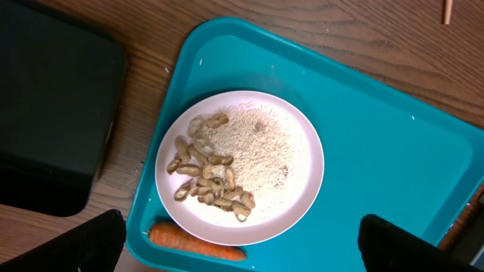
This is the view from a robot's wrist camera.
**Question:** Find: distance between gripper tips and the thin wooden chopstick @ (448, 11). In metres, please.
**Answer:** around 0.332 metres

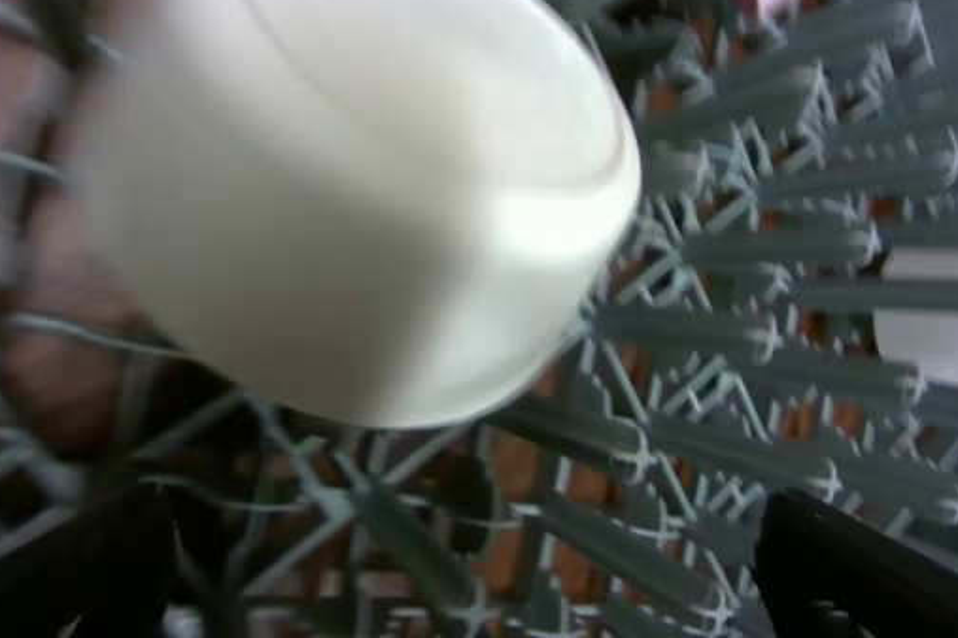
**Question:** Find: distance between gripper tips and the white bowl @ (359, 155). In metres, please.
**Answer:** around 0.057 metres

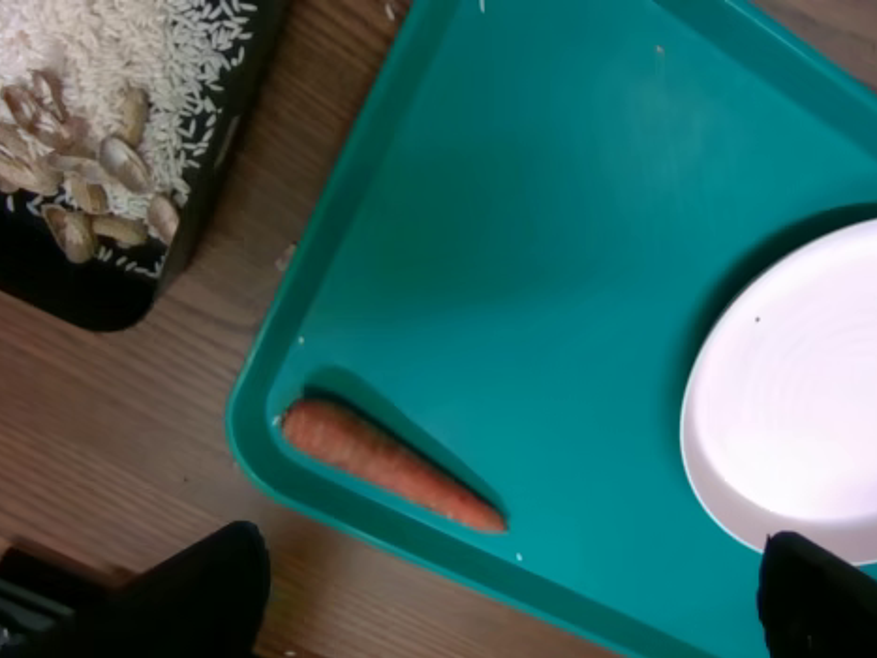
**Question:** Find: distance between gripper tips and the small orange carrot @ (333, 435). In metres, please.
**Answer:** around 0.206 metres

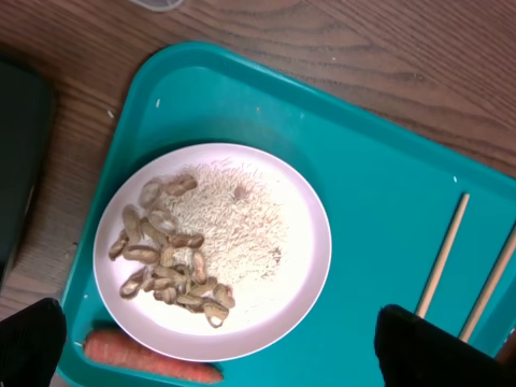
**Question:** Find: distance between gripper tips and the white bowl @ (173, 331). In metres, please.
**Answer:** around 0.222 metres

